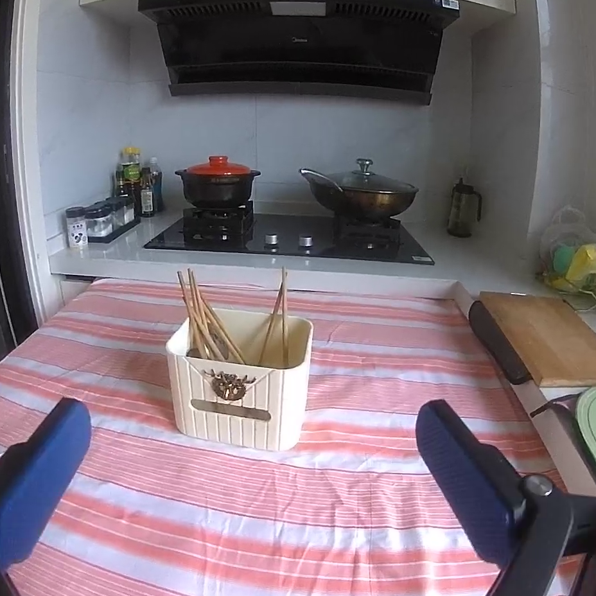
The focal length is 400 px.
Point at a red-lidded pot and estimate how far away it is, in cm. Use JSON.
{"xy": [214, 185], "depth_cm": 106.8}
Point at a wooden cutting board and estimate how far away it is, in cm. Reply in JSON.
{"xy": [560, 350], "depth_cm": 48.4}
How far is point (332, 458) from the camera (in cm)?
43.2
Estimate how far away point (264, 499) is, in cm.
37.9
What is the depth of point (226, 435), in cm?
45.1
